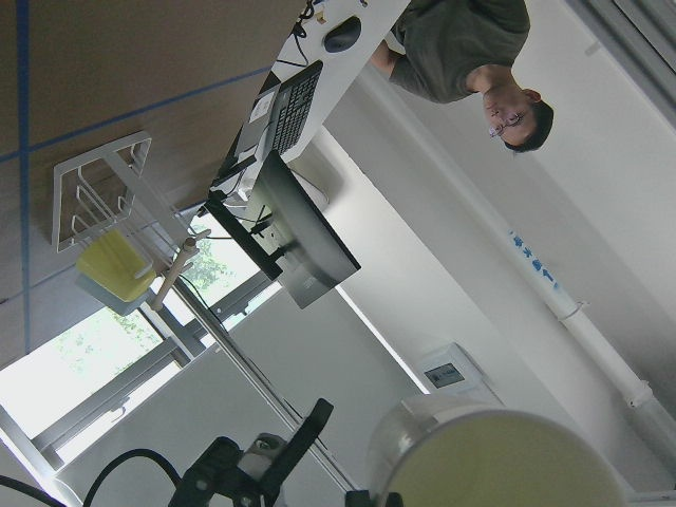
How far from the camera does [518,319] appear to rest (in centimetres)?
246.8

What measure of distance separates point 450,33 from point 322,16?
80.3 cm

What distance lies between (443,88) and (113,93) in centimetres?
146.7

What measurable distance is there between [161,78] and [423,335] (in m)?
2.371

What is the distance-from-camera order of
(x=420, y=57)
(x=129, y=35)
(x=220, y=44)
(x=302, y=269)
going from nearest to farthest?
(x=129, y=35) → (x=220, y=44) → (x=302, y=269) → (x=420, y=57)

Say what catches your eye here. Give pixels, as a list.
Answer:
- window (86, 359)

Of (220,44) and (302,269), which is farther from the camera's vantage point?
(302,269)

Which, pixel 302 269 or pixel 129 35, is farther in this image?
pixel 302 269

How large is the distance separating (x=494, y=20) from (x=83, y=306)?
1474 mm

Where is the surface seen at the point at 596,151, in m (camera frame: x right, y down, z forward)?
(1.257, -0.511, 2.393)

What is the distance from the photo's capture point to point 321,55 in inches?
46.57

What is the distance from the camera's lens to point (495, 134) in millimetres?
1761

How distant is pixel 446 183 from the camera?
2.543 meters

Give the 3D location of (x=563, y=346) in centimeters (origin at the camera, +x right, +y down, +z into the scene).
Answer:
(115.8, 46.8, 252.8)

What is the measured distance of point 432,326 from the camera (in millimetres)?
2680

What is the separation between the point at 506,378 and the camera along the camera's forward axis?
2.536 metres

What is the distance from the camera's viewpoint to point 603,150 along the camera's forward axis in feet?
7.777

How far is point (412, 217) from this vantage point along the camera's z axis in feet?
7.999
